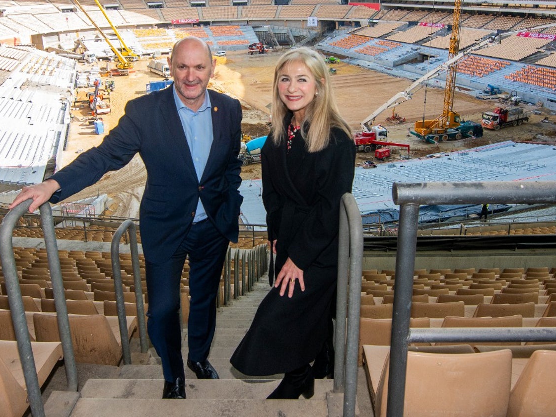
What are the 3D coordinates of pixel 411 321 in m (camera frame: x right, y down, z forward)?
(0.72, 0.61, 2.80)

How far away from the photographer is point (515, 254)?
834cm

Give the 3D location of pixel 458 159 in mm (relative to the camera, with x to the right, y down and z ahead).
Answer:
(7732, -2089, 22268)

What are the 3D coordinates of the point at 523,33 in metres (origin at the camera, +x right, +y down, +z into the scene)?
(21.07, -15.03, 44.61)

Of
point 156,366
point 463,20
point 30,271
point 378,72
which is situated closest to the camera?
point 156,366

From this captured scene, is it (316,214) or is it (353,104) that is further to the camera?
(353,104)

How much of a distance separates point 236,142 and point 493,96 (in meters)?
35.4

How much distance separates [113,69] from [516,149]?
32.1 meters

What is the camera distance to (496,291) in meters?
5.46

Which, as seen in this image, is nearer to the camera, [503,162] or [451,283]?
[451,283]

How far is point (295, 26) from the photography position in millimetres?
62274

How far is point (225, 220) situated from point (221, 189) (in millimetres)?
173

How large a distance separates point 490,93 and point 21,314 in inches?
1477

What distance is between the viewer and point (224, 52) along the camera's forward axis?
5140 centimetres

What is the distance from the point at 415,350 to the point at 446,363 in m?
0.10

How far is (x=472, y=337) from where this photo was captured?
1.40 m

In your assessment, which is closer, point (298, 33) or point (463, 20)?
point (463, 20)

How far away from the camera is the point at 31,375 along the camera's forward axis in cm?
190

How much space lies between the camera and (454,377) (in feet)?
5.38

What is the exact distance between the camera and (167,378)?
264 centimetres

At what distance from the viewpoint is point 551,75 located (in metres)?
35.8

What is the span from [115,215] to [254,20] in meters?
50.2

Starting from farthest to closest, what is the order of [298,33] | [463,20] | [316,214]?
[298,33] → [463,20] → [316,214]
